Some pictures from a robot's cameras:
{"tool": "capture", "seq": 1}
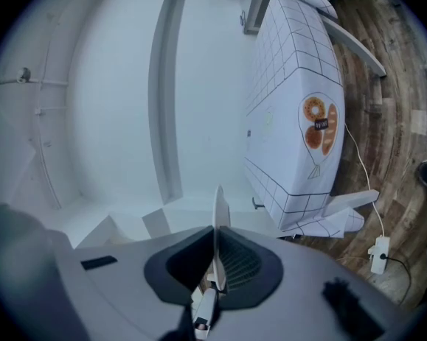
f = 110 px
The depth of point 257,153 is 50.0 cm.
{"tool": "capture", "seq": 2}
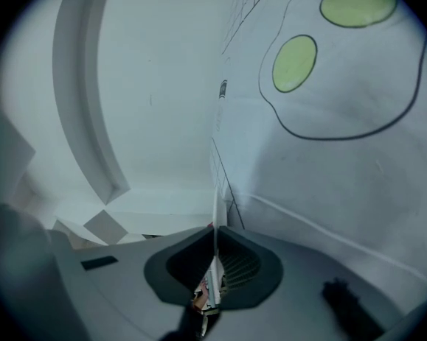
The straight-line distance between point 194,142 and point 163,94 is 26.8 cm.
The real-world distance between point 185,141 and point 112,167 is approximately 52.1 cm.
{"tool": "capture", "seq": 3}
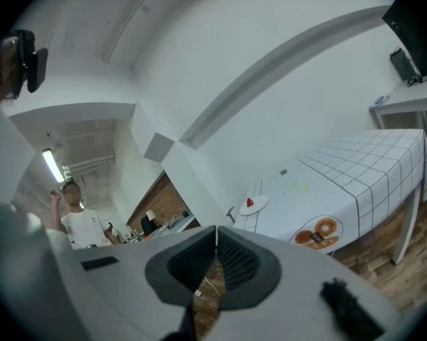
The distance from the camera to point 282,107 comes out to 65.9 cm.
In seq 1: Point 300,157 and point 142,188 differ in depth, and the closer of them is point 300,157.
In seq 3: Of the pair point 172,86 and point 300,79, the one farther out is point 172,86.
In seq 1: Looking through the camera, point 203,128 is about 76.7 cm away.
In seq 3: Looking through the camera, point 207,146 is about 103.5 cm away.
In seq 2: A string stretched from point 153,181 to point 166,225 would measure 31.2 cm.
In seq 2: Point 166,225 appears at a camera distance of 68.9 cm.
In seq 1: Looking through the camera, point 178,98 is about 70.0 cm away.
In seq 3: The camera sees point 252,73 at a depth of 62.6 cm.
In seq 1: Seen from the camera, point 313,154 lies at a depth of 20.2 cm.
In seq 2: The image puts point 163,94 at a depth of 39.3 cm.
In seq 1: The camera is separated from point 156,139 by 74.8 cm.
